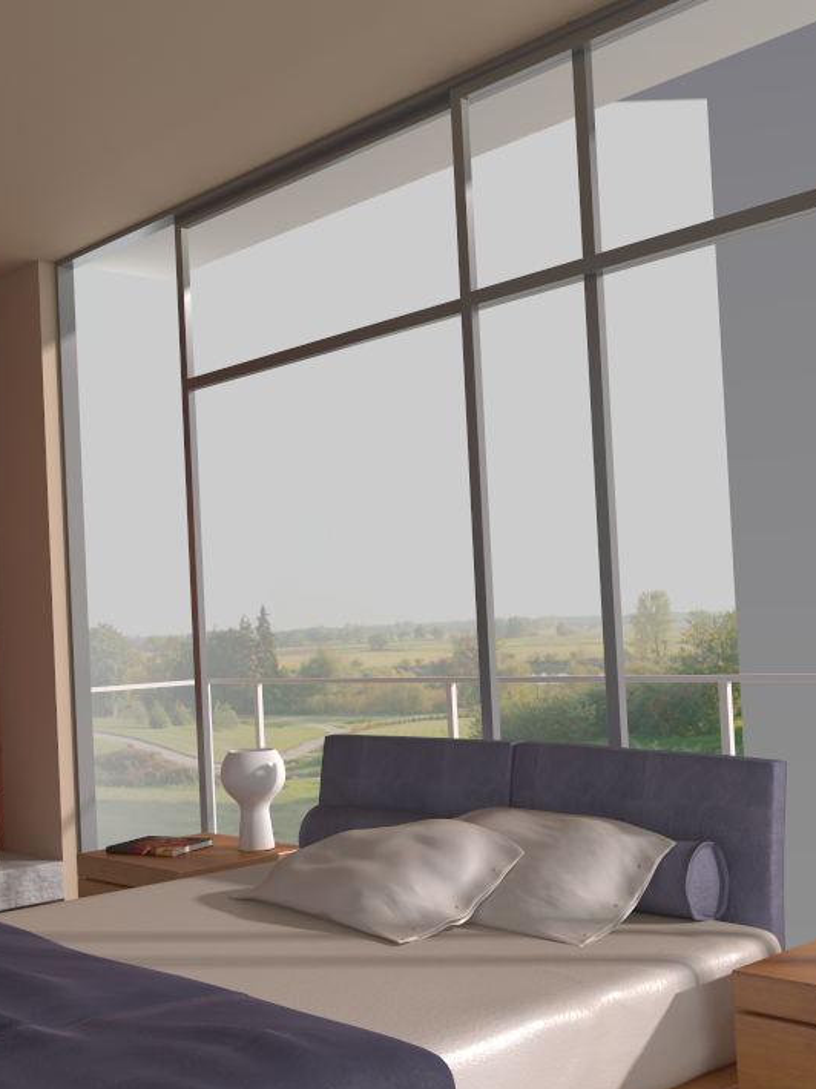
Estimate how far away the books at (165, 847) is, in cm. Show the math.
Opposite edges: (108, 846), (211, 846)
Real size ≈ 36.1 cm
Apparent size = 211 - 108 = 103 px
Focal length ≈ 1360 px
Distance from the camera = focal length * real size / apparent size = 1360 * 36.1 / 103 = 476.7 cm
